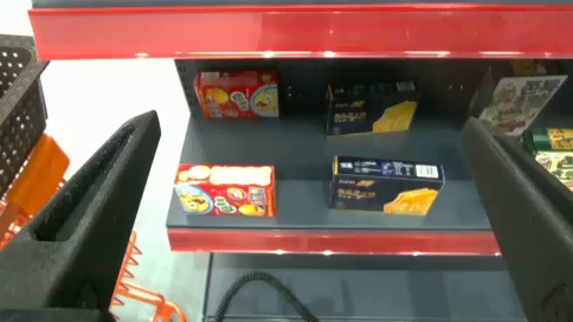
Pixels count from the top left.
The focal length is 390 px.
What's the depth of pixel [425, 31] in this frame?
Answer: 11.5 in
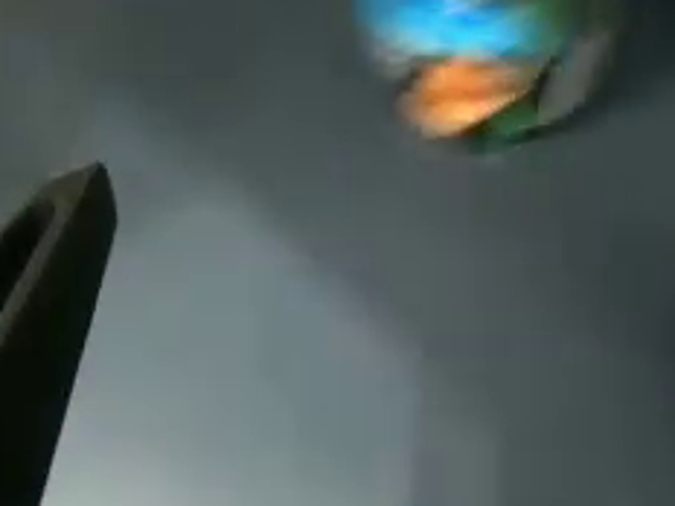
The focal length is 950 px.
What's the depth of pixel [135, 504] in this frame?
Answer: 10.8 in
